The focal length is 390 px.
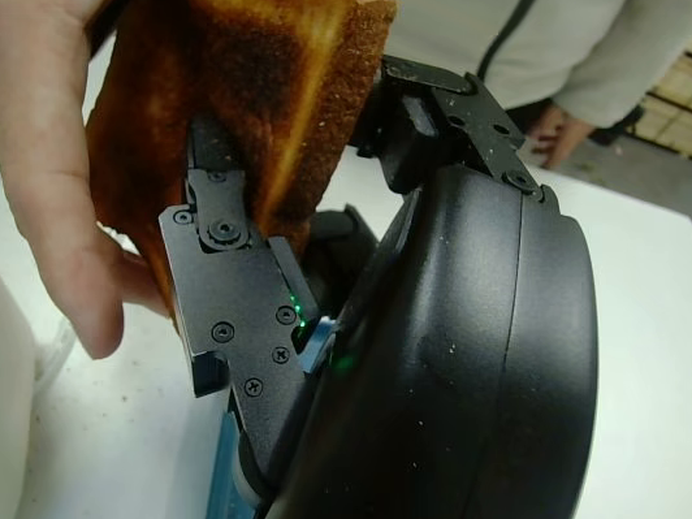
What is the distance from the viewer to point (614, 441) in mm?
284

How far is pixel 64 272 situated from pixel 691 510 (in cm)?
38.5

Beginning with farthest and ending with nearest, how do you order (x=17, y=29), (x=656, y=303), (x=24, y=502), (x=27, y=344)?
(x=656, y=303), (x=27, y=344), (x=24, y=502), (x=17, y=29)

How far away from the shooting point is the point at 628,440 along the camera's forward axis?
28.9 centimetres

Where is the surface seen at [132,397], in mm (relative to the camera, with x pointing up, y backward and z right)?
(-69, -187, -106)

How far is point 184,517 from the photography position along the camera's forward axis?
16.5 centimetres

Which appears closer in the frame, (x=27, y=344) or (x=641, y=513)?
(x=27, y=344)

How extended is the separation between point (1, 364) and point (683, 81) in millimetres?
3086

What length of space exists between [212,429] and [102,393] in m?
0.057

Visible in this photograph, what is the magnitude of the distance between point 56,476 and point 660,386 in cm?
41.8

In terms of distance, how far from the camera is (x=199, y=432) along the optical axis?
0.187 meters

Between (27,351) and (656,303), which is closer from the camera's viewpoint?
(27,351)

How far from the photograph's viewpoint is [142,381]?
19.3cm

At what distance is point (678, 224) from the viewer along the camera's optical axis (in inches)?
21.06

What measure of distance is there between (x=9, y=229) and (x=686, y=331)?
22.12 inches

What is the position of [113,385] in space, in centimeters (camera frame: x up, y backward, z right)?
(-6.3, -18.8, -11.6)

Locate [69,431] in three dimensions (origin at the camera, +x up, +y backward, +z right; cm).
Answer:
(-7.8, -16.9, -12.6)

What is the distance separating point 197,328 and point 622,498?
0.310 meters

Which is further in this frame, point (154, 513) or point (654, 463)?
point (654, 463)

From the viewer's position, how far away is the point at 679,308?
0.413 metres

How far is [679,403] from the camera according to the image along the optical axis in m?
0.327

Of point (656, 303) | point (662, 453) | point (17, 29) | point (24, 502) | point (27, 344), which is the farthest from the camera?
point (656, 303)

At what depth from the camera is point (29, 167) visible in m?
0.085
